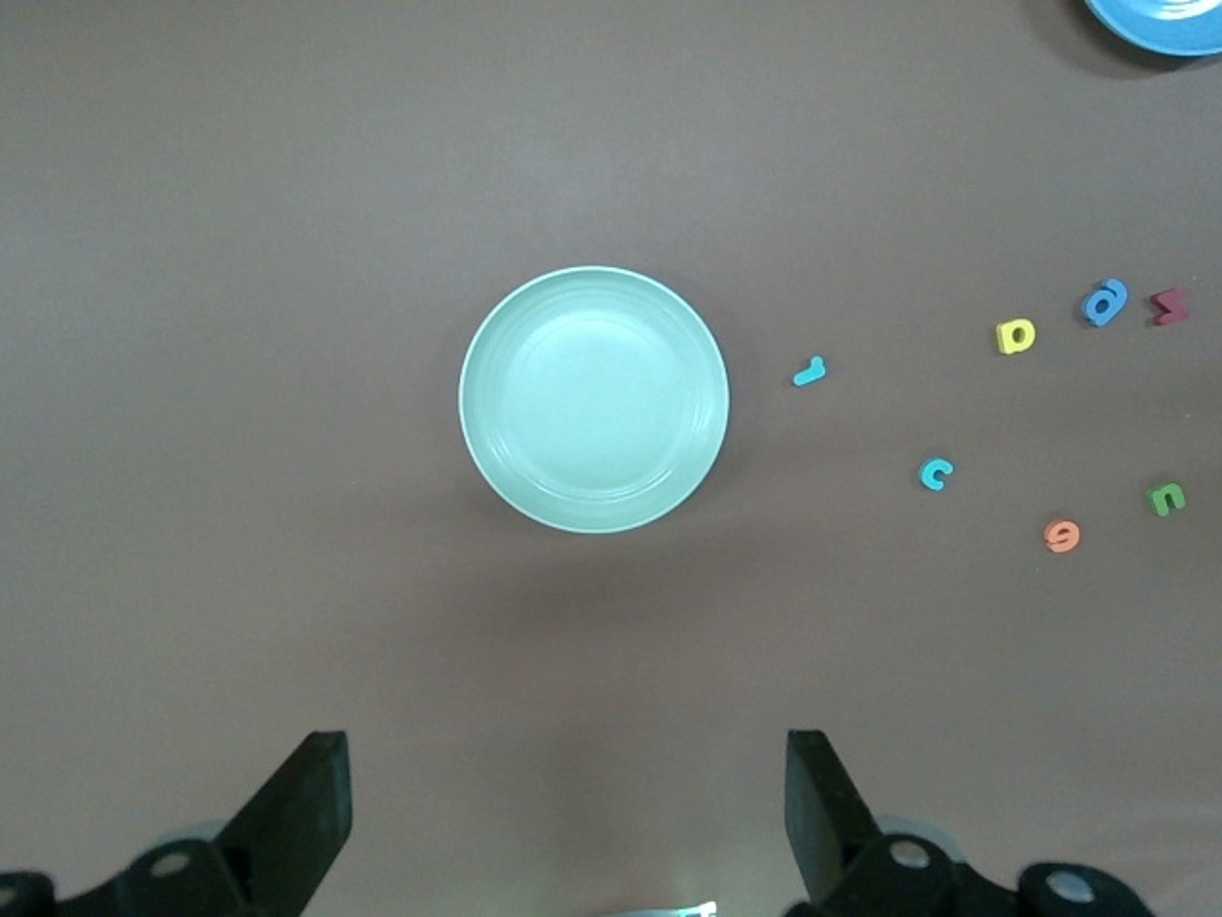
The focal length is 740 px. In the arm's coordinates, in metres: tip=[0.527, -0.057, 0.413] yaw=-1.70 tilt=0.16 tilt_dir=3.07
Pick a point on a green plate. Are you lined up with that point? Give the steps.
Green plate: at (592, 390)
Spot straight below the gripper: (597, 417)
Offset right in the image ≈ -0.004 m
Offset up in the image ≈ 0.021 m
Image right, in the arm's axes = (cos(yaw), sin(yaw)) = (cos(-1.70), sin(-1.70)) = (-0.129, -0.992)
Image up, in the arm's axes = (-sin(yaw), cos(yaw)) = (0.992, -0.129)
Move = offset right × image right + offset up × image up = -0.004 × (-0.129, -0.992) + 0.021 × (0.992, -0.129) = (0.021, 0.001) m
New position = tip + move = (0.527, -0.057) + (0.021, 0.001) = (0.548, -0.056) m
Distance to move = √(0.021² + 0.001²) = 0.021 m
Lined up (within 0.02 m)? 0.021 ≥ 0.02, so no
